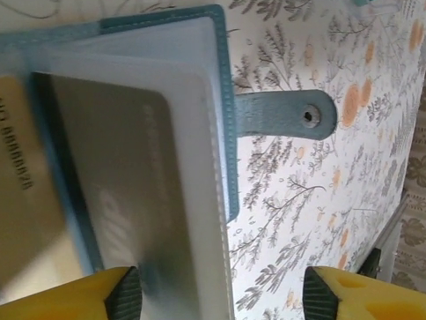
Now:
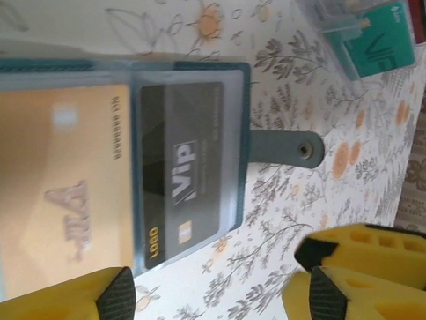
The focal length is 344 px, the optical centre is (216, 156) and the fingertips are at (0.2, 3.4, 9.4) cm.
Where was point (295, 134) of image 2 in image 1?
[295, 95]
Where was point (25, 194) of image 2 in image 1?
out of view
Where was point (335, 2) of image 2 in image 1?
out of view
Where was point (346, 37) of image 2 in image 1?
out of view
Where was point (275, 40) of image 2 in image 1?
out of view
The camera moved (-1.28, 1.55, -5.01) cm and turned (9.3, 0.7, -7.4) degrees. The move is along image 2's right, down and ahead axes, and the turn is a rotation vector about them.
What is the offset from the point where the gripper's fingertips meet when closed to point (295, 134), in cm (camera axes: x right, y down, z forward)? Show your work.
In image 1: (295, 95)
Lens distortion: small
With the camera's turn undone = (295, 95) rotated by (-9.3, -0.7, 7.4) degrees = (293, 162)
Disparity in y = 162 − 134 = 28 px
Pixels from centre = 162 − 156 = 6 px
Depth = (focal length × move down − pixels from centre × move ahead) ÷ disparity = (344 × 1.55 − 6 × (-5.01)) ÷ 28 = (533.2 − (-30.06)) ÷ 28 = 563.26 ÷ 28 = 20.1 cm
Right of the camera = (x − centre x) × depth ÷ focal length = (295 − 216) × 20.1 ÷ 344 = 4.6 cm
Down from the camera = (y − centre y) × depth ÷ focal length = (134 − 156) × 20.1 ÷ 344 = -1.3 cm
Offset = (right, down, depth) − fingertips = (4.6, -1.3, 20.1) − (0.2, 3.4, 9.4) = (4.4, -4.7, 10.7) cm
Is that point where the fingertips would close? no
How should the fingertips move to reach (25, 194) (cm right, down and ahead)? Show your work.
In image 1: out of view, so can't triangulate
Estimated depth ≈ 11.2 cm
Right of the camera = (x − centre x) × depth ÷ focal length = (25 − 216) × 11.2 ÷ 344 = -6.2 cm
Down from the camera = (y − centre y) × depth ÷ focal length = (194 − 156) × 11.2 ÷ 344 = 1.2 cm
Offset = (right, down, depth) − fingertips = (-6.2, 1.2, 11.2) − (0.2, 3.4, 9.4) = (-6.4, -2.2, 1.8) cm
Is that point where the fingertips would close? no
